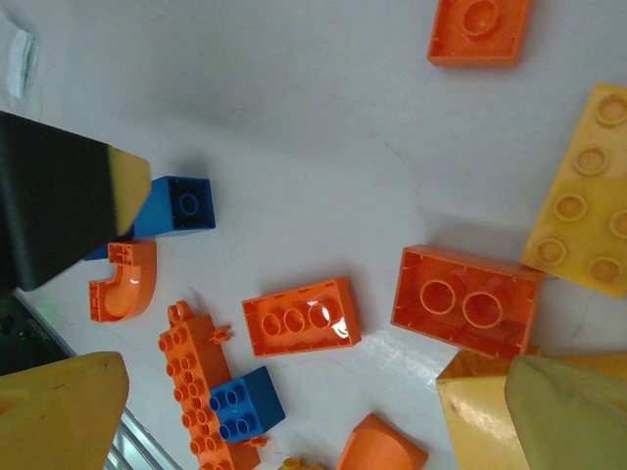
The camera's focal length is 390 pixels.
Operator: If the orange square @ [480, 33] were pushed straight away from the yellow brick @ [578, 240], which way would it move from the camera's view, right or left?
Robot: left
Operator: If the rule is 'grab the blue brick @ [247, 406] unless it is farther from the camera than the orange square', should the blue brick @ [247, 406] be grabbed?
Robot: no
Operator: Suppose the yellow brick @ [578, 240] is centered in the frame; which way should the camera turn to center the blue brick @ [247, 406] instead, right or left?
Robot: left
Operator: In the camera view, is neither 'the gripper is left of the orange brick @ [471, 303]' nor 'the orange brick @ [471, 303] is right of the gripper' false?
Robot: yes
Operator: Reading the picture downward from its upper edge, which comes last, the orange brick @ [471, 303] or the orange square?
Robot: the orange brick
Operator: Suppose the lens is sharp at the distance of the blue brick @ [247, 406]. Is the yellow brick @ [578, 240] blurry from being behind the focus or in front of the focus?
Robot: in front of the focus
